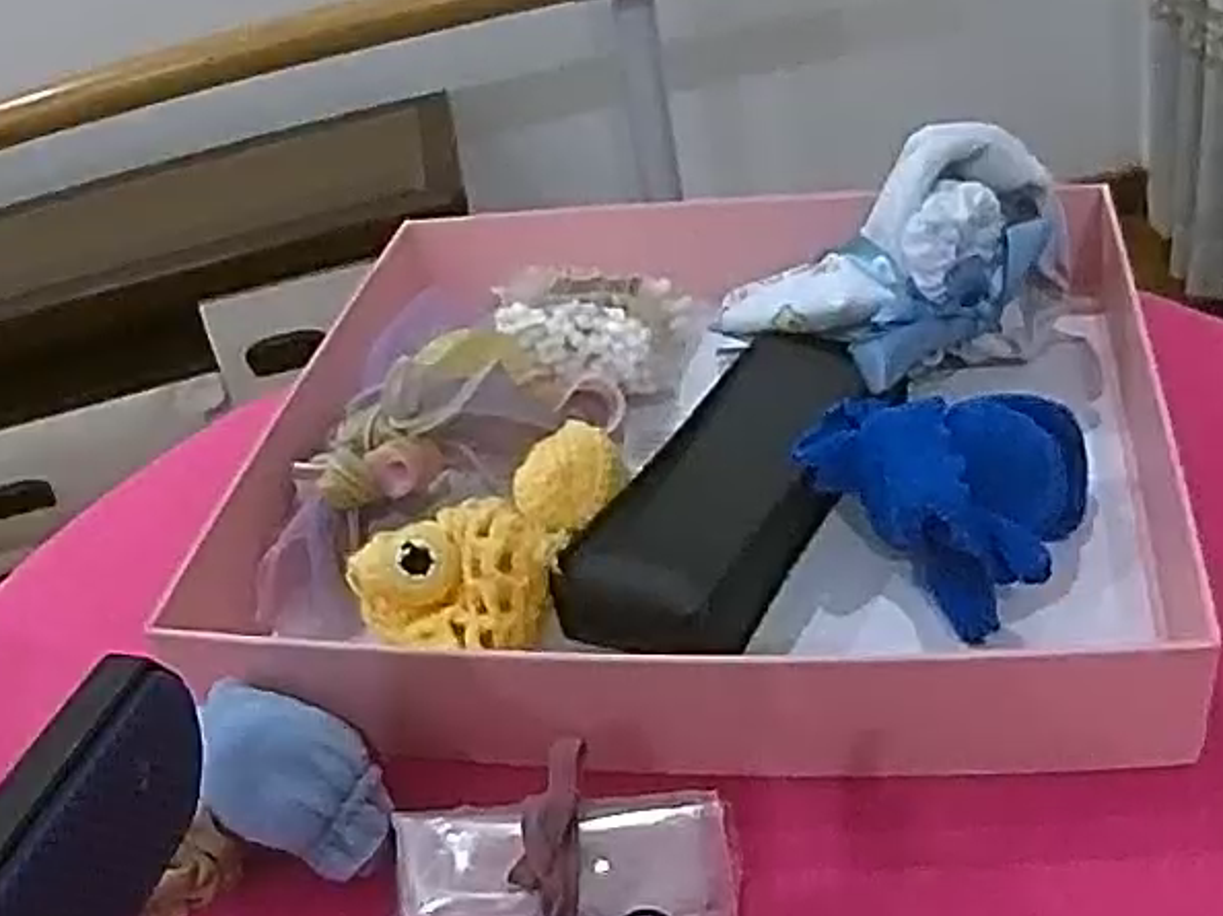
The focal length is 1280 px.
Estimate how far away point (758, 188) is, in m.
1.786
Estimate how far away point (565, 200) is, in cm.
166.5
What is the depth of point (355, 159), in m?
1.384
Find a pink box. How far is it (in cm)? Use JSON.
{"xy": [950, 707], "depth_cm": 28.5}
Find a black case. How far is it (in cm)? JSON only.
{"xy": [688, 558], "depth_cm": 34.4}
